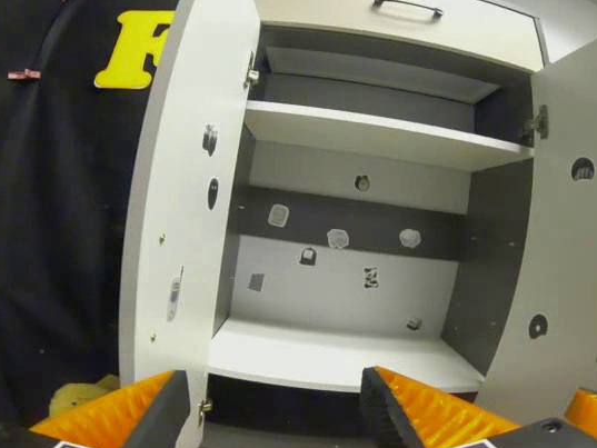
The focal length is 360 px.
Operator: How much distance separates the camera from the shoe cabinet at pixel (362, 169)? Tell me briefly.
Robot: In this image, the depth of the shoe cabinet at pixel (362, 169) is roughly 72.6 centimetres.
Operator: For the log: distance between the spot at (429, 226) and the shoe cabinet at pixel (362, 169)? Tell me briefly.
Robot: Going straight from the spot at (429, 226) to the shoe cabinet at pixel (362, 169) covers 19.8 centimetres.
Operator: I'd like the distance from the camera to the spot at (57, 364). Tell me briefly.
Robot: The depth of the spot at (57, 364) is 74.6 centimetres.
